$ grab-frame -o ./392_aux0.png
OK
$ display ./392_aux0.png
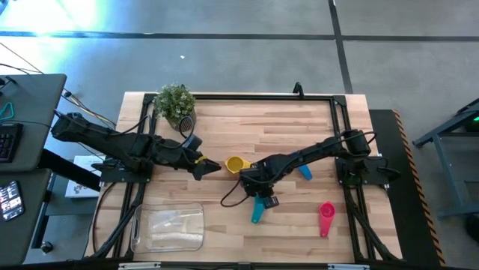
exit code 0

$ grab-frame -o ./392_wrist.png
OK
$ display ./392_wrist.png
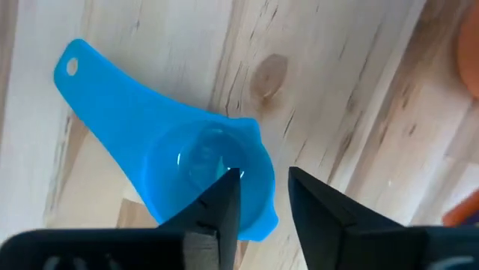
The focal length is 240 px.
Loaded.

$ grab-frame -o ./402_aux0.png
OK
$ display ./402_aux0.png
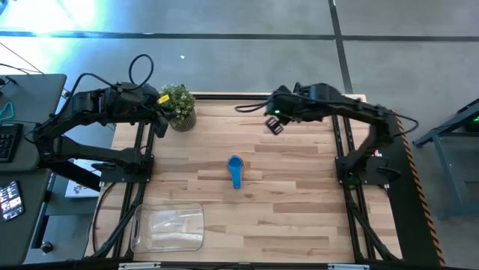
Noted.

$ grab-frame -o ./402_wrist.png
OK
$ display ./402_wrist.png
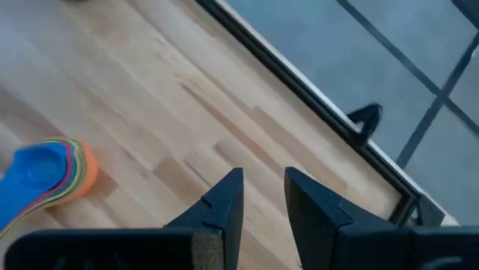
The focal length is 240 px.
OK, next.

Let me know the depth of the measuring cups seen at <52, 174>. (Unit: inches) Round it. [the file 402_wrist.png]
11 inches
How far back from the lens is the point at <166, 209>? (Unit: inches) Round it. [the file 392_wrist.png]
5 inches
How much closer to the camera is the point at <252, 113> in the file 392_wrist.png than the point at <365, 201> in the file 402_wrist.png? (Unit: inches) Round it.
12 inches
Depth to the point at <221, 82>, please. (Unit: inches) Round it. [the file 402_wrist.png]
17 inches
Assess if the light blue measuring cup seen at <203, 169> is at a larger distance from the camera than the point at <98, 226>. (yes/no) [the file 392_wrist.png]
no
